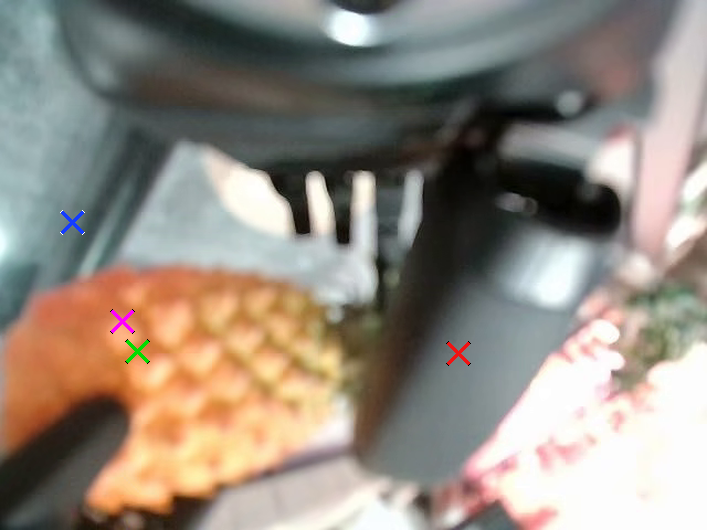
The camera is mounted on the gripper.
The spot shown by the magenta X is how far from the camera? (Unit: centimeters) 11.3 centimeters.
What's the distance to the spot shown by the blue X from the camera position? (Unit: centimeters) 23.7 centimeters.
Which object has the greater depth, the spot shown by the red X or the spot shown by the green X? The spot shown by the green X.
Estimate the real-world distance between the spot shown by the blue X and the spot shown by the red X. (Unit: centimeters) 29.2 centimeters.
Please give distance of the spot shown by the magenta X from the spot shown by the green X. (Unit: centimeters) 1.1 centimeters.
